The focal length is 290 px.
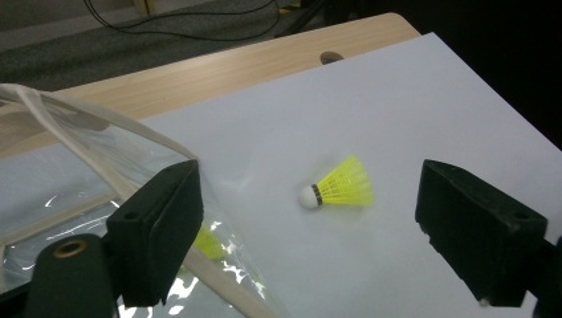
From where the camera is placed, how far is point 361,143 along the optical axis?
0.421m

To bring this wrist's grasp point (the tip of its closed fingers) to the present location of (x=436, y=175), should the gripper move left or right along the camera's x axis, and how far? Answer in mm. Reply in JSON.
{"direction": "right", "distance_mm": 37}

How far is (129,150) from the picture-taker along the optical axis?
347mm

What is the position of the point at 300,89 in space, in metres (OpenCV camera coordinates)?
(0.029, -0.108, 0.448)

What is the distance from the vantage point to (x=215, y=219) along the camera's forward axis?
328mm

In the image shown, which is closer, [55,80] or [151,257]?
[151,257]

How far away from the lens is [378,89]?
1.585 feet

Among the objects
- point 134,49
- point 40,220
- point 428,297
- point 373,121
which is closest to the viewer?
point 40,220

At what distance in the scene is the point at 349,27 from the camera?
58.6cm

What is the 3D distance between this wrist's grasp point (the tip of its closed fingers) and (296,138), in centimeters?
29.2

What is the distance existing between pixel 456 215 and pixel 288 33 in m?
1.583

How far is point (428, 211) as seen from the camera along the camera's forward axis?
90 mm

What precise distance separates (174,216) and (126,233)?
0.015 m

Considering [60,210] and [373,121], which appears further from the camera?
[373,121]

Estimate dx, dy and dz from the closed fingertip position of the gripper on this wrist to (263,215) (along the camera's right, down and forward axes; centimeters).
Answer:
(-3.1, 5.9, 22.8)

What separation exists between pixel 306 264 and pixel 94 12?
4.991ft

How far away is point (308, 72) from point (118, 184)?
392mm

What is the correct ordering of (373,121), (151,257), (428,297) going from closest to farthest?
1. (151,257)
2. (428,297)
3. (373,121)

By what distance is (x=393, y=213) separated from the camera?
1.232 ft

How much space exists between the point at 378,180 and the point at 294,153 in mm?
122

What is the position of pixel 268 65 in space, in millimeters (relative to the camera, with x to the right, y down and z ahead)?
(-22, -159, 489)

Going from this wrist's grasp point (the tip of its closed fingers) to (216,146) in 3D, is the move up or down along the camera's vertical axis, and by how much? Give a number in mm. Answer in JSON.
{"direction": "up", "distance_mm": 24}

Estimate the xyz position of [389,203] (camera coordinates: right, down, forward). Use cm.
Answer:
(14.3, 5.9, 38.2)

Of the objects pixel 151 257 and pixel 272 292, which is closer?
pixel 151 257

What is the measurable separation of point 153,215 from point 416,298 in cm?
35.4

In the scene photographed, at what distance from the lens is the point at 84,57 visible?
1235 mm

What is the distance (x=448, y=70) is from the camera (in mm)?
543
